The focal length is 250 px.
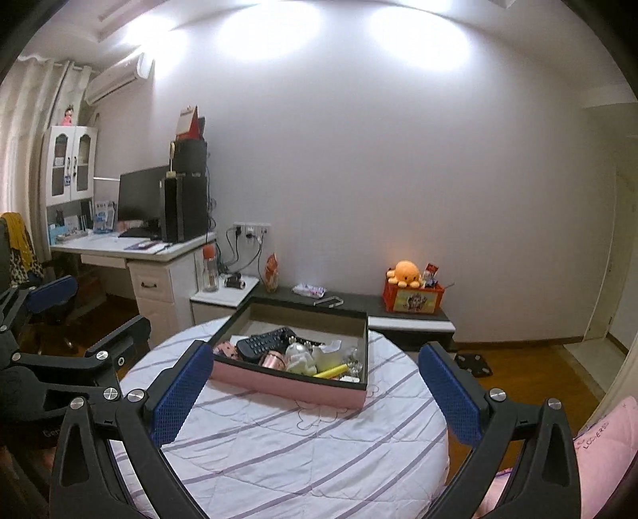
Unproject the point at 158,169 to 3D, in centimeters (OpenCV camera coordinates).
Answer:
(-100.4, -67.2, 125.1)

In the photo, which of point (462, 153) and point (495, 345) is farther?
point (495, 345)

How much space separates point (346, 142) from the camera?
1.269m

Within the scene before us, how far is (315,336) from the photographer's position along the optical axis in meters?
0.538

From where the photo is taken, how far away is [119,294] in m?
1.847

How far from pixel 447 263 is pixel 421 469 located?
1.440m

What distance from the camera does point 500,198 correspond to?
1.241 meters

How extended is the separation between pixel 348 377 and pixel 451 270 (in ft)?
4.488

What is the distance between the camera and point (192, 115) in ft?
3.453

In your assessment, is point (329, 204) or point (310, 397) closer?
point (310, 397)

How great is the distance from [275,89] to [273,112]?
165 millimetres

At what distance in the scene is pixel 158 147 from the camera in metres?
1.354

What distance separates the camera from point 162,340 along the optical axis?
119.3 cm

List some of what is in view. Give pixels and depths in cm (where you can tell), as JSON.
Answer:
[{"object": "striped white cloth", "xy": [302, 442], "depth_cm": 28.1}, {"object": "black remote", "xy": [264, 341], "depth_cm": 44.6}, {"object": "low dark shelf", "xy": [359, 304]}, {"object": "pink metal cup", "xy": [273, 361], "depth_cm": 39.0}, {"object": "orange plush", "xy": [406, 272], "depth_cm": 127.1}]

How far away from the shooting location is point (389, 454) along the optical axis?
0.257 metres

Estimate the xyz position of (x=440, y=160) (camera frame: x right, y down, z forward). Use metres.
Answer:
(0.765, -0.685, 1.233)

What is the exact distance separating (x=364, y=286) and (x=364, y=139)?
0.904m

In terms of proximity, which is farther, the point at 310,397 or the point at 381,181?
the point at 381,181
